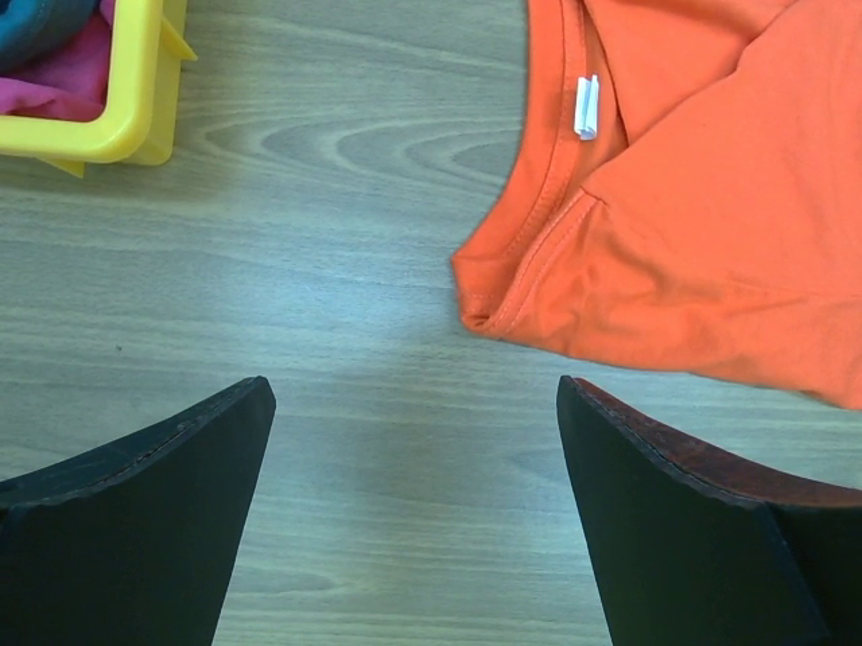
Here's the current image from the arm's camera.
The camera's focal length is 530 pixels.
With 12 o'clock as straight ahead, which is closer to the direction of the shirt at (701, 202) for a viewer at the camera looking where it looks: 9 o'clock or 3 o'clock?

3 o'clock

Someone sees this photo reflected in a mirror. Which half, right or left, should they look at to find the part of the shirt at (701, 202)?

left

